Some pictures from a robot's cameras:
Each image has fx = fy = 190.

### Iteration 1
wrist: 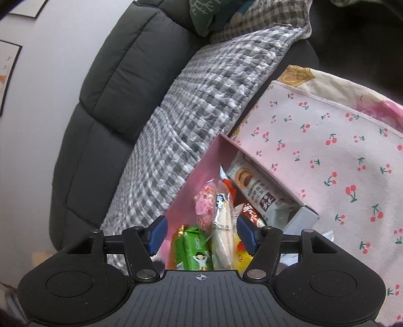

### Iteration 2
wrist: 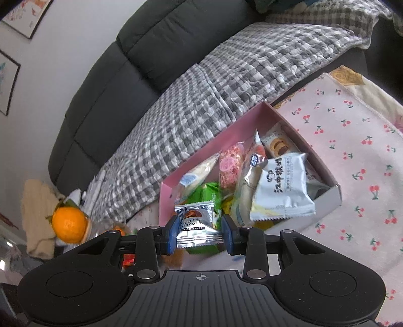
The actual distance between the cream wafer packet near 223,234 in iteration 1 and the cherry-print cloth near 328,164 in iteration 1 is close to 14 centimetres.
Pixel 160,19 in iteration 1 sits 59 centimetres from the camera.
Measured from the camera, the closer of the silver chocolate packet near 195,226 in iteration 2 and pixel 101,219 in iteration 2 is the silver chocolate packet near 195,226 in iteration 2.
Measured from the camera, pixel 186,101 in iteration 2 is 45 centimetres away.
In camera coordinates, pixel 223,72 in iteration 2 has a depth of 40 centimetres.
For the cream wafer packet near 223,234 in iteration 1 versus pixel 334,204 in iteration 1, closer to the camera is pixel 334,204 in iteration 1.
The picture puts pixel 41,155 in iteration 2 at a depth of 110 centimetres.
